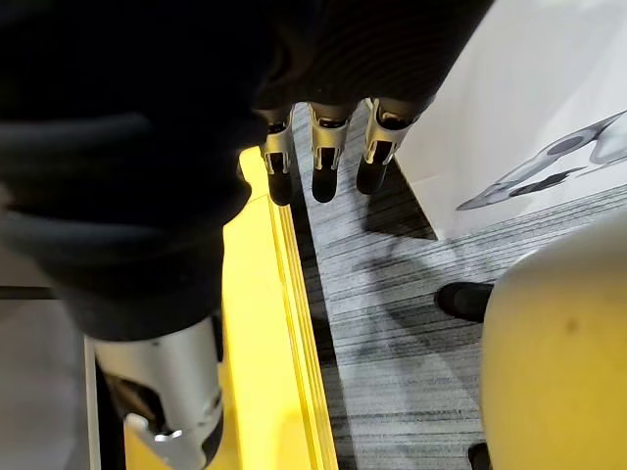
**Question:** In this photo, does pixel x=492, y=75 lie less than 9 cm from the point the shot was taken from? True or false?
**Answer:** false

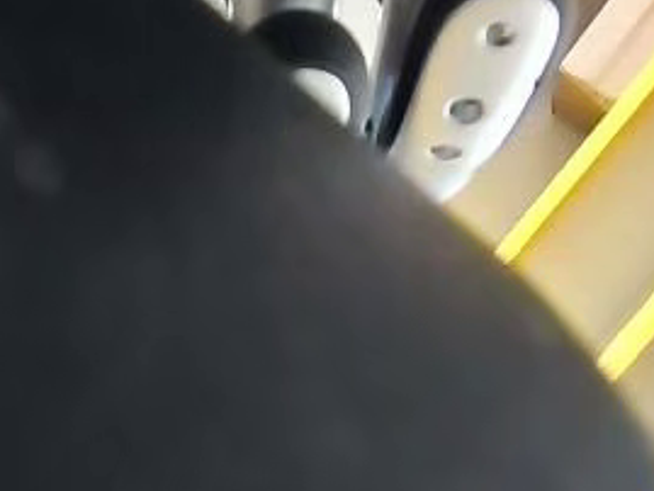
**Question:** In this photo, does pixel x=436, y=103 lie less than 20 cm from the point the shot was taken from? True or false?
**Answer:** true

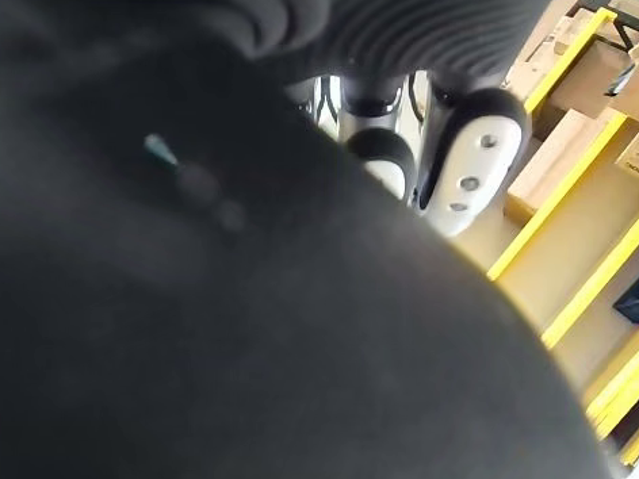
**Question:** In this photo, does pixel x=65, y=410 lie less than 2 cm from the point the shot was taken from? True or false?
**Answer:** false

